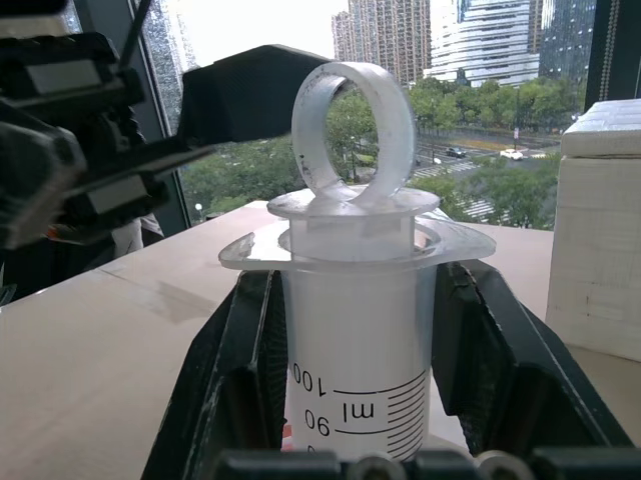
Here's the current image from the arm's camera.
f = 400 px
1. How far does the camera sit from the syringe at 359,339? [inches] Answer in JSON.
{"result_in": 3.1}
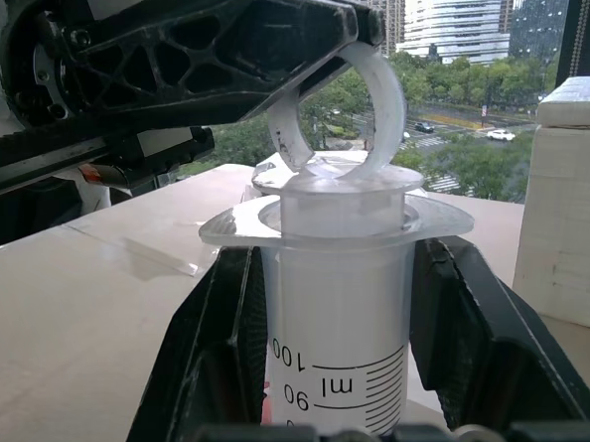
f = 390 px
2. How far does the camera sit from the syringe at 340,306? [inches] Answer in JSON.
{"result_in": 3.1}
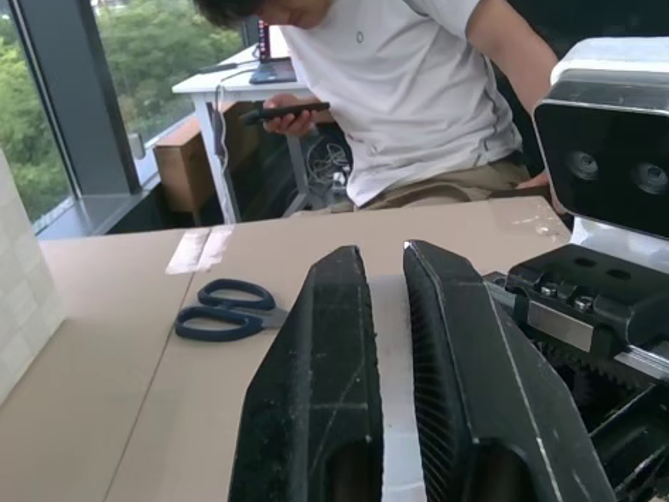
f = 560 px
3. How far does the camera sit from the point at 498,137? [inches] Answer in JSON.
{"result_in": 37.7}
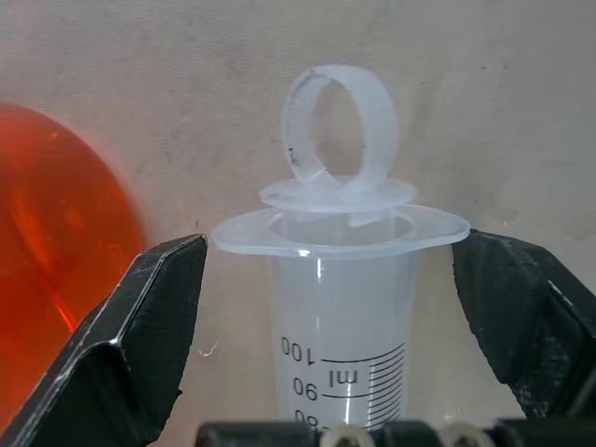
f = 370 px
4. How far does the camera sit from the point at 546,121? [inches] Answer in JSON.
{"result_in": 4.1}
